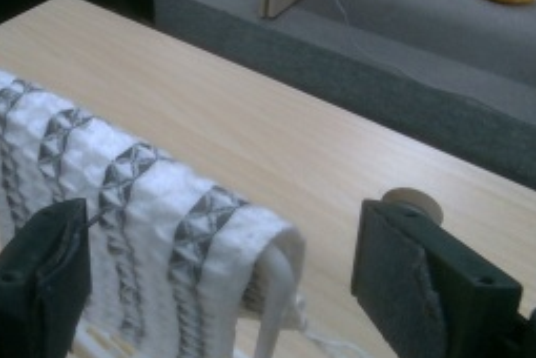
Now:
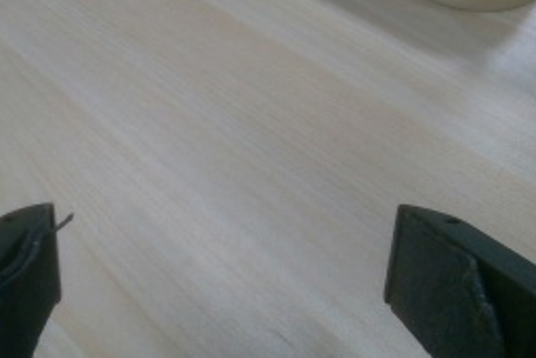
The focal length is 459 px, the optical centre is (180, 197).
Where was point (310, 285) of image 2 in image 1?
out of view
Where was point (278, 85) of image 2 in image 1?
out of view
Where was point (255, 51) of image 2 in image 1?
out of view
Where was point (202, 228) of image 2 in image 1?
out of view
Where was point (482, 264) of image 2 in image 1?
on the gripper
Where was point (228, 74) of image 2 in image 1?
out of view
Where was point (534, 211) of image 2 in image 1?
out of view
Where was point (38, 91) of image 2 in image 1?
out of view
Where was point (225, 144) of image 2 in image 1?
out of view
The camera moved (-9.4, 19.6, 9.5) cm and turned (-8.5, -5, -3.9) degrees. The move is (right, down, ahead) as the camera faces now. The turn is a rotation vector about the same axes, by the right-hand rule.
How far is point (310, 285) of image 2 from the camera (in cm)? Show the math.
Match in image 1: out of view, so can't triangulate
Depth ≈ 13.8 cm
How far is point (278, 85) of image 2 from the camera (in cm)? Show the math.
Match in image 1: out of view, so can't triangulate
Depth ≈ 18.1 cm
